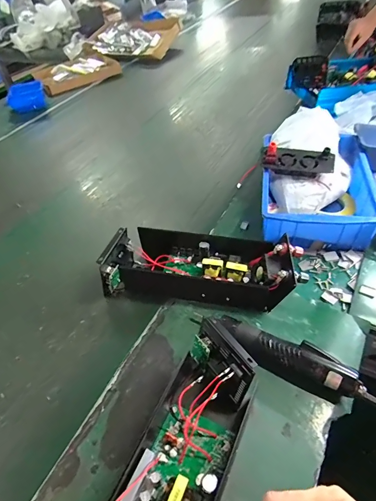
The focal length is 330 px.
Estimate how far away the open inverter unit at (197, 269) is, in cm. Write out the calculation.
Endpoints: (96, 262), (296, 274)
Real size ≈ 34.4 cm
Size in the image = sqrt((296 - 96)^2 + (274 - 262)^2) = 200 px
Distance from the camera = focal length * real size / size in the image = 330 * 34.4 / 200 = 56.8 cm
